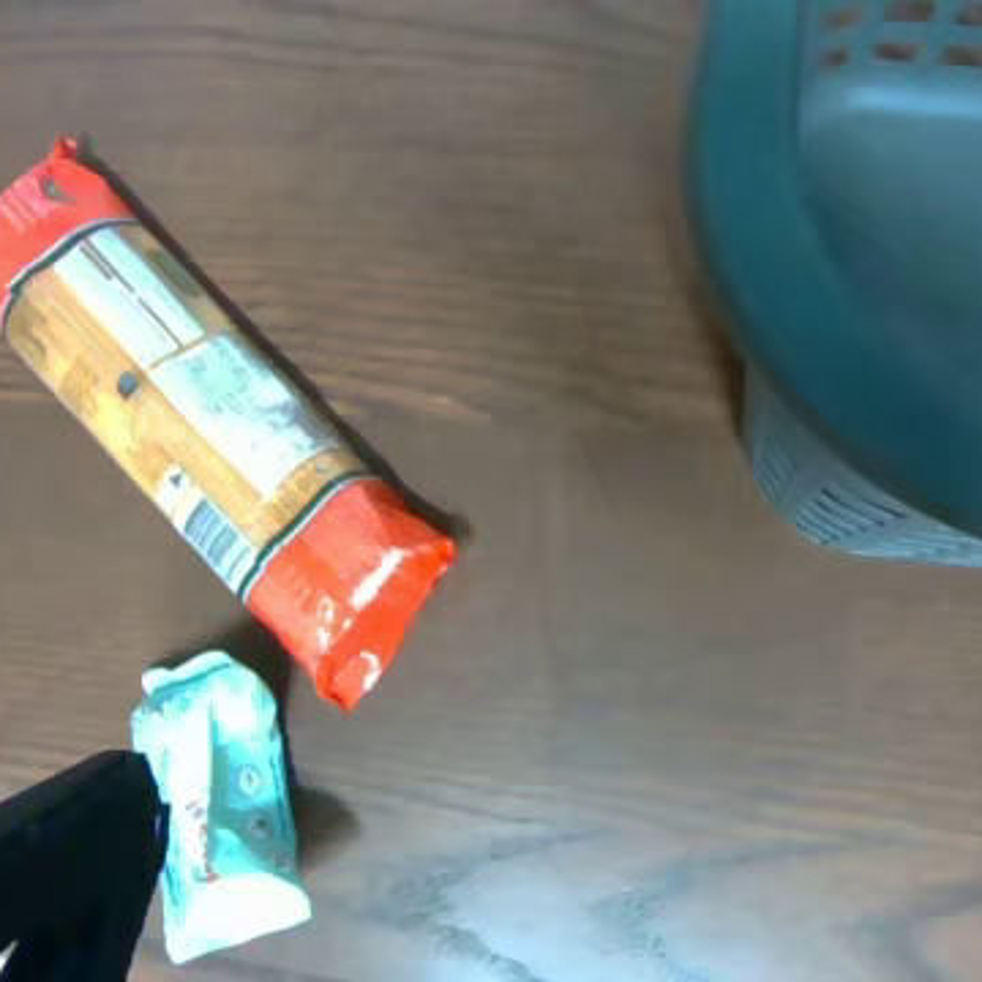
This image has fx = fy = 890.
Question: To push the teal pack off the nearer of the photo's left and right edges, which side of it do I poke, left or right?
1. left
2. right
Answer: 2

Question: If the image gets a direction arrow showing which way the gripper must move to reach the red-ended packet seen at 301,530, does it point left or right?
1. right
2. left
Answer: 2

